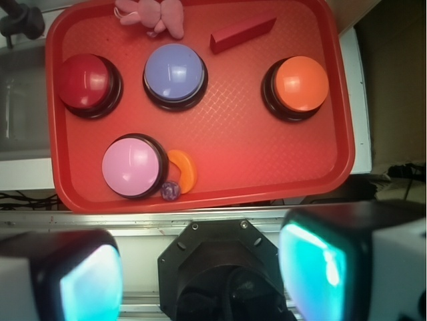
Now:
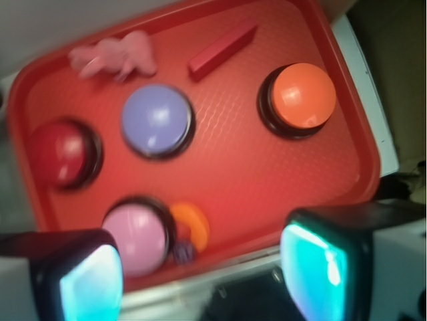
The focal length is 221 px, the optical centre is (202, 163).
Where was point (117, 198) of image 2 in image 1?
[124, 134]
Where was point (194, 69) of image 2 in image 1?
[215, 41]
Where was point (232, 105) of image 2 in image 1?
[240, 80]
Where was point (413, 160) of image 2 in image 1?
[386, 164]
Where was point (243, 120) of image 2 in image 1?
[247, 95]
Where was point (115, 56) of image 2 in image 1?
[153, 14]
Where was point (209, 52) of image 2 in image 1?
[231, 30]
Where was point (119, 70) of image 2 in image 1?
[154, 27]
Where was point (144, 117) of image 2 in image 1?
[165, 68]
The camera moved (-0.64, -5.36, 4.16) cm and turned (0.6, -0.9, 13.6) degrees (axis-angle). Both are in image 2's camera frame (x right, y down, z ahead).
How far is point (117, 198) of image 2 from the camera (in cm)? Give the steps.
Match in image 1: (124, 134)
Lens distortion: small
With the camera's turn undone = (124, 134) rotated by (-0.6, 0.9, -13.6) degrees = (124, 155)
Parallax in y = 155 - 198 = -43 px
Pixels from centre = 155 - 163 = -8 px
Depth = (focal length * move down - pixels from centre * move ahead) / parallax = (221 * (-5.36) - (-8) * 4.16) / (-43) = (-1184.56 - (-33.28)) / (-43) = -1151.28 / (-43) = 26.8 cm
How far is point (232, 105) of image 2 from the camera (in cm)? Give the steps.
Match in image 1: (240, 80)
Lens distortion: small
With the camera's turn undone = (240, 80) rotated by (-0.6, 0.9, -13.6) degrees = (223, 75)
Parallax in y = 75 - 105 = -30 px
Pixels from centre = 75 - 163 = -88 px
Depth = (focal length * move down - pixels from centre * move ahead) / parallax = (221 * (-5.36) - (-88) * 4.16) / (-30) = (-1184.56 - (-366.08)) / (-30) = -818.48 / (-30) = 27.3 cm
